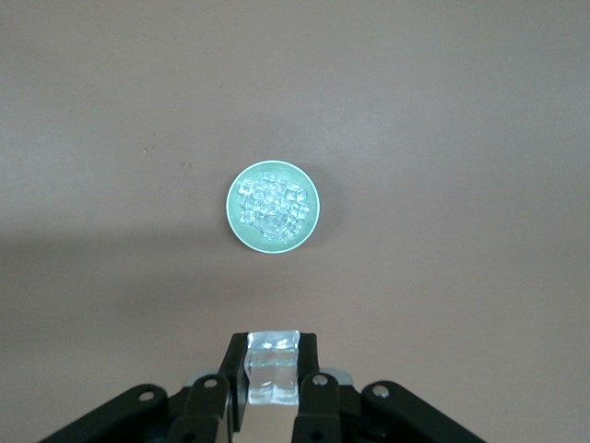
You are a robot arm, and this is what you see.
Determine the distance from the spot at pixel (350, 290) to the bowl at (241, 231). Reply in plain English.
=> Just about 0.206 m.
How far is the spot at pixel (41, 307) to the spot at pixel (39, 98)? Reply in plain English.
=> About 0.330 m, straight-line.
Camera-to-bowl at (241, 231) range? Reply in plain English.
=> The camera is 0.532 m from the bowl at (241, 231).
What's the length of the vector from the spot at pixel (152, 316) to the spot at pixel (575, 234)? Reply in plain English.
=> Roughly 0.715 m.
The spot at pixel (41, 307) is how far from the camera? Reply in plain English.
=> Roughly 0.576 m.
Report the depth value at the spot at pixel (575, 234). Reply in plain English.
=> About 0.589 m from the camera.
